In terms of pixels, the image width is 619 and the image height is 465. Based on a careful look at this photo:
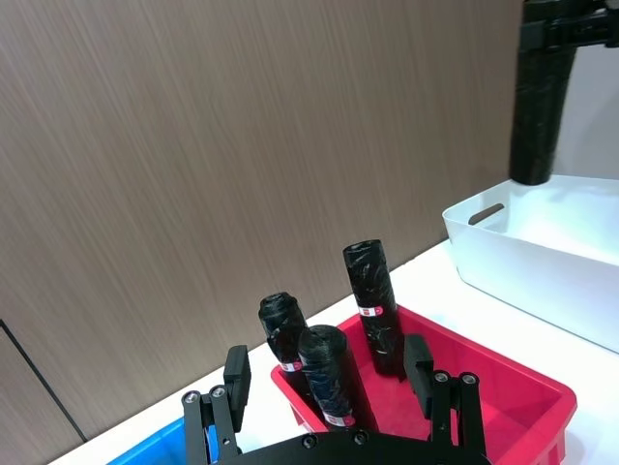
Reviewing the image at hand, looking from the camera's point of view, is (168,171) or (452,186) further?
(452,186)

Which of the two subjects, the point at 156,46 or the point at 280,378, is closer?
the point at 280,378

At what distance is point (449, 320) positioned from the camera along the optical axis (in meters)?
0.531

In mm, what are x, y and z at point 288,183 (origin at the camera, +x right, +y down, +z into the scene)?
(-34, -66, 581)

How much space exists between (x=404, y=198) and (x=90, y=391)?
1.865ft

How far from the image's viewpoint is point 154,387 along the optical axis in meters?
0.541

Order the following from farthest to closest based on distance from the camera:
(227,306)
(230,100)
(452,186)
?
(452,186) > (227,306) > (230,100)

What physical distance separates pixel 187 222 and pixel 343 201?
0.252 meters

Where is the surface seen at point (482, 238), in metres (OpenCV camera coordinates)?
(0.229, 0.016, 0.509)

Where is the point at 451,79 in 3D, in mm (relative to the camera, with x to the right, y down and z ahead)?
(253, -266, 686)

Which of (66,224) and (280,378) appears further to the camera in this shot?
(66,224)

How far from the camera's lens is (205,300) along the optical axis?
1.818 ft

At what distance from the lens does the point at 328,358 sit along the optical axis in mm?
286

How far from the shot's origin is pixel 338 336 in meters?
0.299

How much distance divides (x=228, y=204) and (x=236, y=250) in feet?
0.225

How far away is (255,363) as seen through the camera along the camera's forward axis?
1.869ft

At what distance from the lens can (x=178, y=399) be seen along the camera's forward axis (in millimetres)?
545

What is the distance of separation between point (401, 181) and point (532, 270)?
282 millimetres

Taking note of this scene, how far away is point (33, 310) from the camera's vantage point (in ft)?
1.499

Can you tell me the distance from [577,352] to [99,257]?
578mm

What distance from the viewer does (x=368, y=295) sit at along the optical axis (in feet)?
1.409

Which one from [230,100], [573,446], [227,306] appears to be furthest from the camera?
[227,306]
